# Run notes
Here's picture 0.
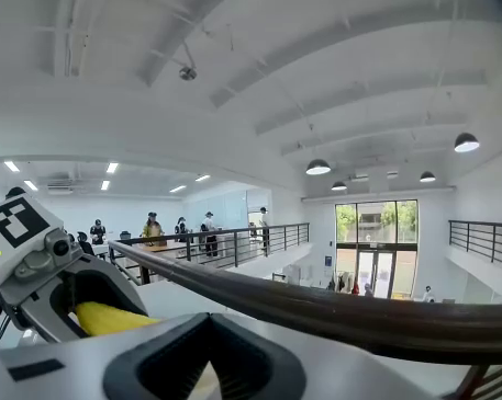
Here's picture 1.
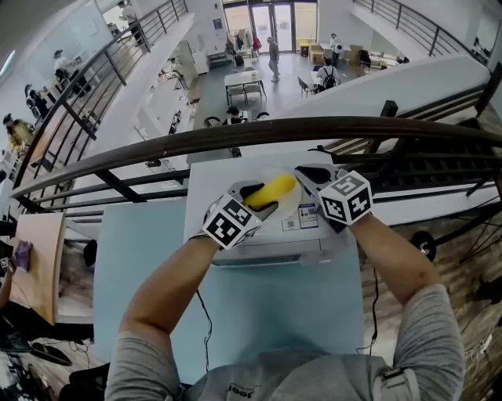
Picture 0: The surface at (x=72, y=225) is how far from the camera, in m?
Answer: About 3.78 metres.
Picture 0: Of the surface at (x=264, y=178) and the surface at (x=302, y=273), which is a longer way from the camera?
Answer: The surface at (x=302, y=273).
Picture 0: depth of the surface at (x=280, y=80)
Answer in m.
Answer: About 2.95 metres.
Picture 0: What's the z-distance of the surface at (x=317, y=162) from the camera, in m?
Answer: About 3.47 metres.
